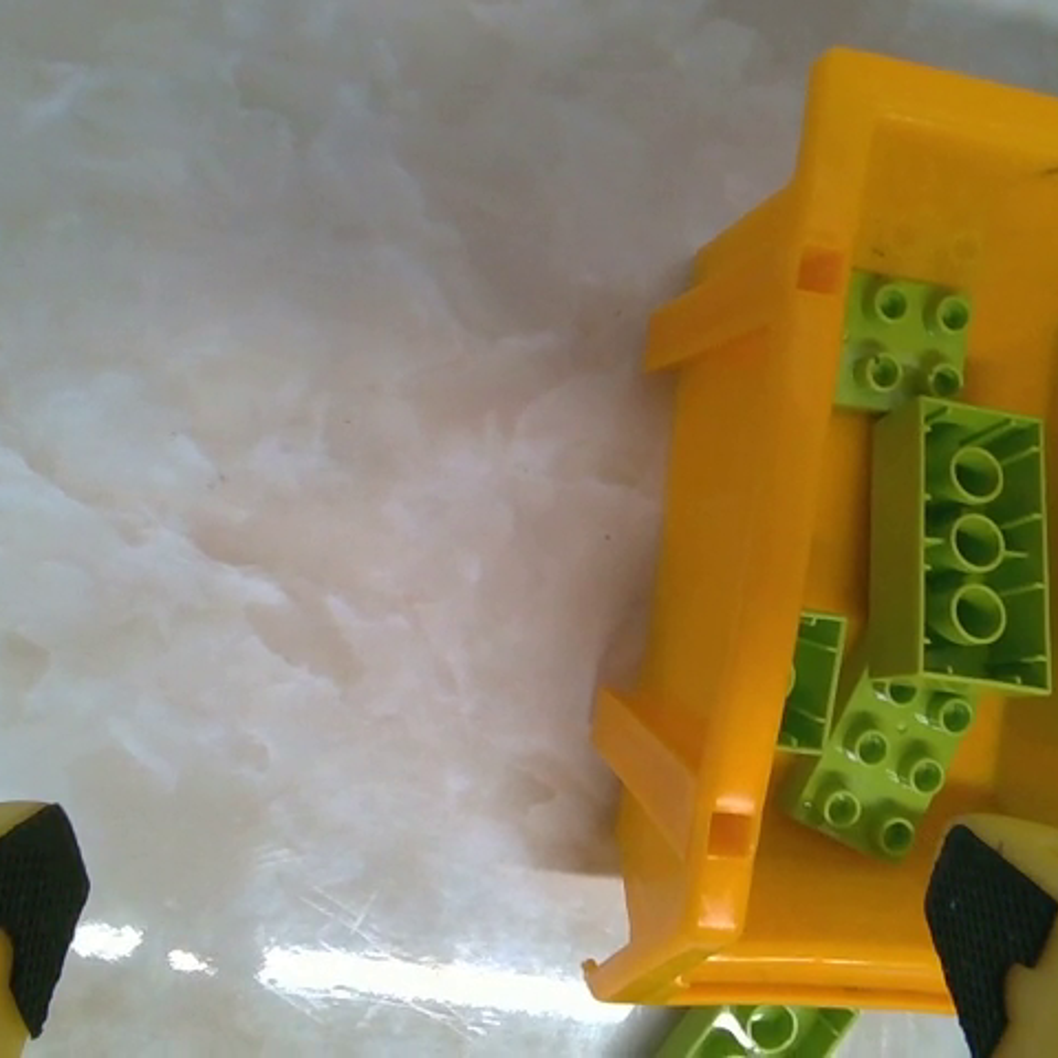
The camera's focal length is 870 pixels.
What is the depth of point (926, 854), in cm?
21.4
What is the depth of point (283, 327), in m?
0.20
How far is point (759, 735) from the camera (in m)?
0.14
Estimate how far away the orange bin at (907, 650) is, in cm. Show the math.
Real size ≈ 17.1 cm
Edge pixels: (897, 1005), (924, 69)
Size in the image = √((924 - 897)² + (1005 - 69)²) = 936 px
Depth = focal length × real size / size in the image = 870 × 17.1 / 936 = 15.9 cm
